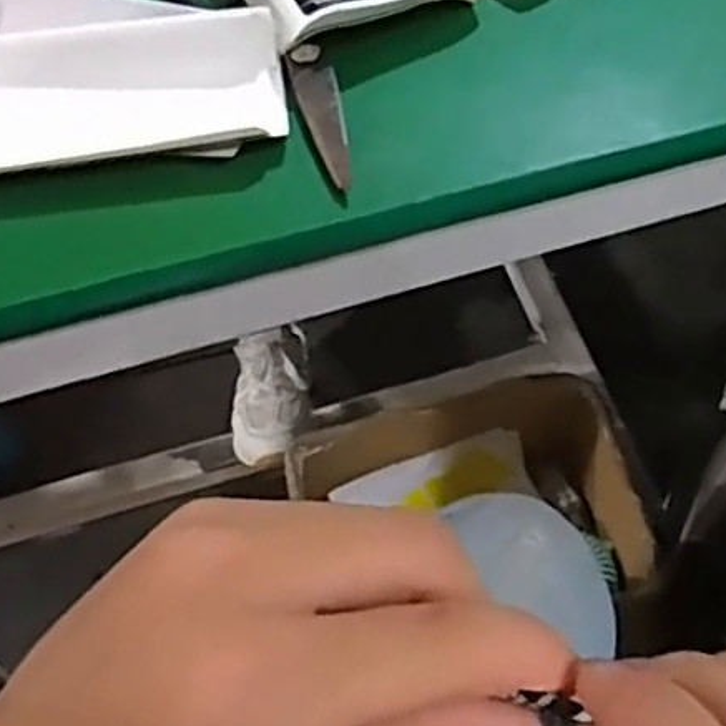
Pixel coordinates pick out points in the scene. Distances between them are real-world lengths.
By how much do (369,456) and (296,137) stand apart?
0.667 metres

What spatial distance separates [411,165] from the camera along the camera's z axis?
14.66 inches

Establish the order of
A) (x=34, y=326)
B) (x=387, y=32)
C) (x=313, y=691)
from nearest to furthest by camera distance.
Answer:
(x=313, y=691), (x=34, y=326), (x=387, y=32)

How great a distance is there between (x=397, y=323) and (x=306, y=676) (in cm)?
107.2

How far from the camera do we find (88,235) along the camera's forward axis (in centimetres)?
37.1

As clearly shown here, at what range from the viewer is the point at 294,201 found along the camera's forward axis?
367 mm

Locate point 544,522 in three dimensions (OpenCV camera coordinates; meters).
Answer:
(0.099, 0.086, 0.520)

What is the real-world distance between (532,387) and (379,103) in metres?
0.683

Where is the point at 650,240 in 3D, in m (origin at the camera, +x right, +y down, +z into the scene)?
(0.392, -0.168, 1.259)

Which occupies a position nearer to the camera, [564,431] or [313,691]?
[313,691]

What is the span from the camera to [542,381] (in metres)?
1.032

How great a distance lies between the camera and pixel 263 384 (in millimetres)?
1067

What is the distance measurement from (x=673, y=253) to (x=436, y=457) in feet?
1.458

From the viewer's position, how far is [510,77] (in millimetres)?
396

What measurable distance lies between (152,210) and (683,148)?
0.218 meters

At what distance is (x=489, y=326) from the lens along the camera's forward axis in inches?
49.67

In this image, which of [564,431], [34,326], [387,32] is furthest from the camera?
[564,431]

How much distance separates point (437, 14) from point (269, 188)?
0.121 metres

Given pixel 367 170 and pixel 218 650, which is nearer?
pixel 218 650

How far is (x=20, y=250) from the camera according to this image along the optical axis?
37.1 cm

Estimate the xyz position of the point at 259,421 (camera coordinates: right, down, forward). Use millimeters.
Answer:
(-112, 62, 1054)

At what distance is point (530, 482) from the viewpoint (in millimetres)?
1155

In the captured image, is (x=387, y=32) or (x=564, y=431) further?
(x=564, y=431)
